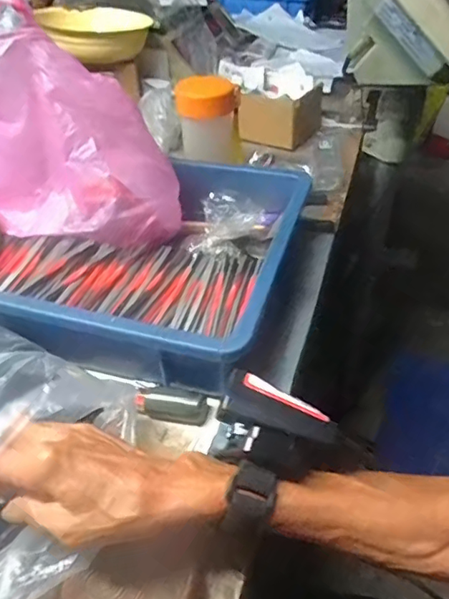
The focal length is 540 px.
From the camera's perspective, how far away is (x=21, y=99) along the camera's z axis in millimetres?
501

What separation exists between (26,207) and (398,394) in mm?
841

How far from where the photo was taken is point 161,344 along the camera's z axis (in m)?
0.417

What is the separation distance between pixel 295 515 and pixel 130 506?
92 millimetres

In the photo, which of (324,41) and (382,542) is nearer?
(382,542)

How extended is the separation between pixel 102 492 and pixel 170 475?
0.037 m

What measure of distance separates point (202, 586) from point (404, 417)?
2.936ft

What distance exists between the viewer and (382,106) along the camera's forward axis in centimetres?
77.0

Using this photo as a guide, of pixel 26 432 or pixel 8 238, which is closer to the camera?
pixel 26 432

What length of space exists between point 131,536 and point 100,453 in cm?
4.9

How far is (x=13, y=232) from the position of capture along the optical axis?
1.825 feet

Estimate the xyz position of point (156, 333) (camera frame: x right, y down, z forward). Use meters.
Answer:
(-0.052, 0.026, 0.414)

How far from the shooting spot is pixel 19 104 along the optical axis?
50.3 cm

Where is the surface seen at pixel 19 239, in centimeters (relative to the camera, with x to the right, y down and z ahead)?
(-20.3, -5.8, 55.3)

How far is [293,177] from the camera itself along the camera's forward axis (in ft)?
1.999

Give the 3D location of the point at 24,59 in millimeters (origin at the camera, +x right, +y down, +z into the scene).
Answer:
(-171, -205, 491)

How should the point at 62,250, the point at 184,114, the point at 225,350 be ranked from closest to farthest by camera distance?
1. the point at 225,350
2. the point at 62,250
3. the point at 184,114

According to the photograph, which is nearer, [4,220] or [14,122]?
[14,122]

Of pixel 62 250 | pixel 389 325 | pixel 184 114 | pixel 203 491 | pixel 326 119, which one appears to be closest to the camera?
pixel 203 491

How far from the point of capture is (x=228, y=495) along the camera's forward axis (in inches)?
11.51

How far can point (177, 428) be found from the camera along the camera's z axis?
439mm

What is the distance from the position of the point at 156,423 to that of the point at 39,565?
5.95 inches

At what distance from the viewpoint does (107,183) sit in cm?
52.3
